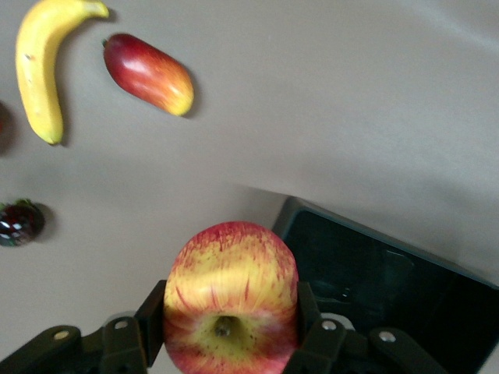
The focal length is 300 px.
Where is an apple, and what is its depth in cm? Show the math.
Location: (229, 313)
Opposite edges: (164, 297), (296, 297)
Apparent span = 296 - 164 = 132 px
True span: about 5.8 cm
Distance = focal length * true span / apparent span = 300 * 5.8 / 132 = 13.2 cm
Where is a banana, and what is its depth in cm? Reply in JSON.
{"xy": [51, 19], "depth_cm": 36.0}
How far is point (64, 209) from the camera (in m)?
0.440
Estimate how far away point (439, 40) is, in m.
0.401
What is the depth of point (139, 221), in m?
0.447
